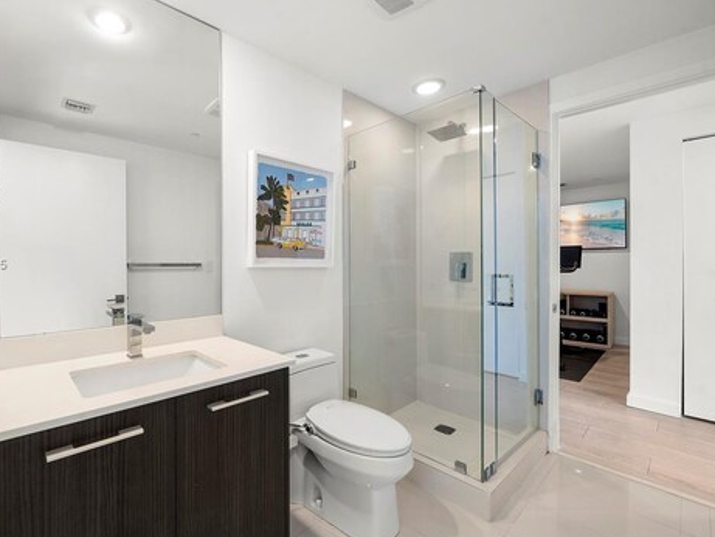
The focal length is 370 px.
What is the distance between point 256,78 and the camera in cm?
187

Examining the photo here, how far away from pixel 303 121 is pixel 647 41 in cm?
182

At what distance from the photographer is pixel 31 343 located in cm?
118

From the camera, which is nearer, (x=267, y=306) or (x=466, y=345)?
(x=267, y=306)

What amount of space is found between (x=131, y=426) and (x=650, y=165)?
3938 millimetres

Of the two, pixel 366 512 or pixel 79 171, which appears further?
pixel 366 512

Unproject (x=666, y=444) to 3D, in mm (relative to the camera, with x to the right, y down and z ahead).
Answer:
(1931, 1129, 2729)

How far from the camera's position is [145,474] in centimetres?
96

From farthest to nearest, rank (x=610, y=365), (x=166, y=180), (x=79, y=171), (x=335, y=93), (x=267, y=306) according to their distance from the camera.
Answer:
1. (x=610, y=365)
2. (x=335, y=93)
3. (x=267, y=306)
4. (x=166, y=180)
5. (x=79, y=171)

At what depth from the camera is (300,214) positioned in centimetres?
207

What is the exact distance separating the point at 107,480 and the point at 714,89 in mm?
3912

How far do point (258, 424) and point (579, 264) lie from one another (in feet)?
16.9

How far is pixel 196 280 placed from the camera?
5.38 feet

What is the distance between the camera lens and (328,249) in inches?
87.9

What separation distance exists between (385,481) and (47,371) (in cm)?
134

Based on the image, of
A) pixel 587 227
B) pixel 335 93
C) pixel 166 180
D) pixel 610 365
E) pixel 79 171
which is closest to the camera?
pixel 79 171

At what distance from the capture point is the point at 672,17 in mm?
1965

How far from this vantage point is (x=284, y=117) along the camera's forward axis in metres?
2.00

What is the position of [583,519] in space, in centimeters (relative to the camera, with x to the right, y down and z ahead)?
(103, 117, 194)

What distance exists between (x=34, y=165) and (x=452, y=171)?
86.9 inches

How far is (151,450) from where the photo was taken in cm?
97

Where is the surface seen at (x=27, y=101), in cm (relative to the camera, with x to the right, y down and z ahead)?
(-120, -60, 117)

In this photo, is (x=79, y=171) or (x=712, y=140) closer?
(x=79, y=171)
